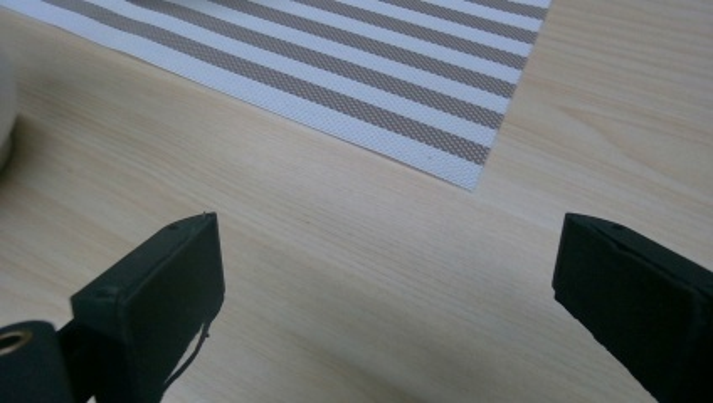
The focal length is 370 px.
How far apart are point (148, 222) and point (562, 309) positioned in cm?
16.8

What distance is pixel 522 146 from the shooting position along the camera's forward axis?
0.555ft

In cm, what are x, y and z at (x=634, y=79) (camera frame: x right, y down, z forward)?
(14.5, -6.3, 18.8)

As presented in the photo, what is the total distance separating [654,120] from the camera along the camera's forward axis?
17.6 centimetres

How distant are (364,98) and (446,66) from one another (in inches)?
1.95

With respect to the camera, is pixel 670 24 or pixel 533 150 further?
pixel 670 24

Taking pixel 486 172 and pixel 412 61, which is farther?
pixel 412 61

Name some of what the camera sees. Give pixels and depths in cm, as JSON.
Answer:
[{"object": "mat", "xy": [470, 172], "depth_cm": 16.3}]

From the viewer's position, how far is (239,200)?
159mm

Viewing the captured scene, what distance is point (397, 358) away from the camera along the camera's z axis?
0.417ft

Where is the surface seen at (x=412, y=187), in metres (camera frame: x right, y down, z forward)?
(0.025, -0.006, 0.160)

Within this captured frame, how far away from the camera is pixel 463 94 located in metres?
0.185

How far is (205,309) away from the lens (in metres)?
0.080

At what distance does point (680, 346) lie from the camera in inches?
2.40

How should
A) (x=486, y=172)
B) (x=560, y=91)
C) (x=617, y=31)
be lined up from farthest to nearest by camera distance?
(x=617, y=31)
(x=560, y=91)
(x=486, y=172)

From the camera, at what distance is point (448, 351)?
0.419ft

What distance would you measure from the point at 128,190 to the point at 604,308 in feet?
0.585

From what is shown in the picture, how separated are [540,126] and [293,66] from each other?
130mm
